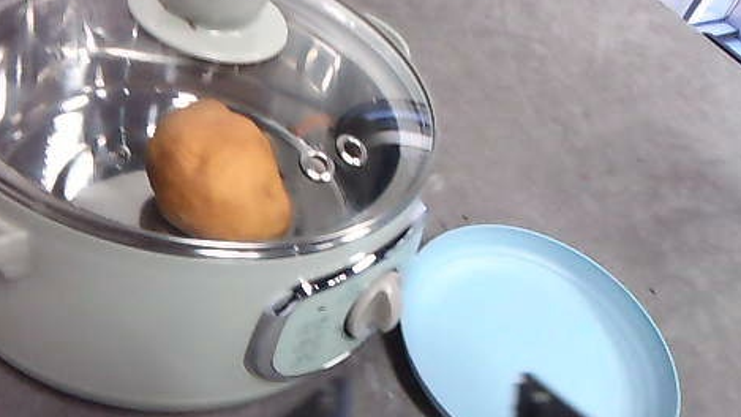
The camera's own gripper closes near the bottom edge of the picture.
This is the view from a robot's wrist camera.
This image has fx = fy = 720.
Which one's closer to my fingers, the lid at column 48, row 87 or the orange-brown potato? the orange-brown potato
Which way must you shift to be aligned with the light-blue plate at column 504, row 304: left or right? right
What is the remaining forward travel for the fingers to reach the light-blue plate? A rough figure will do. 14 inches
